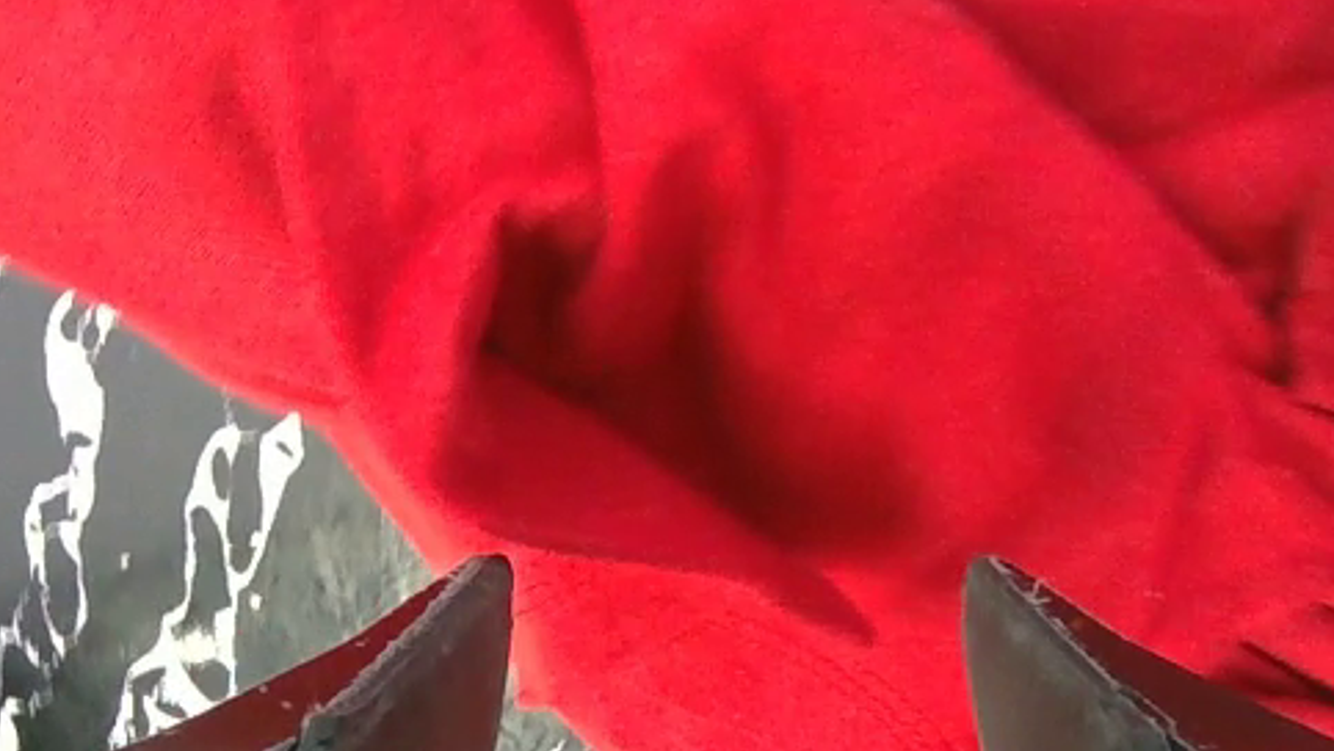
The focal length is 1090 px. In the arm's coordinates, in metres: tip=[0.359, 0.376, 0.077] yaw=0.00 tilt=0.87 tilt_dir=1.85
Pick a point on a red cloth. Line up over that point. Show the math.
Red cloth: pixel (744, 263)
Spot straight below the gripper: (768, 564)
Gap right in the image ≈ -0.003 m
Gap up in the image ≈ 0.045 m
Image right, in the arm's axes = (cos(yaw), sin(yaw)) = (cos(0.00), sin(0.00)) = (1.000, 0.000)
Image up, in the arm's axes = (-sin(yaw), cos(yaw)) = (0.000, 1.000)
Move = gap right × image right + gap up × image up = -0.003 × (1.000, 0.000) + 0.045 × (0.000, 1.000) = (-0.003, 0.045) m
Target = tip + move = (0.359, 0.376) + (-0.003, 0.045) = (0.356, 0.421) m
Length of the move = √((-0.003)² + 0.045²) = 0.045 m
Lined up already (within 0.02 m)? 0.045 ≥ 0.02, so no
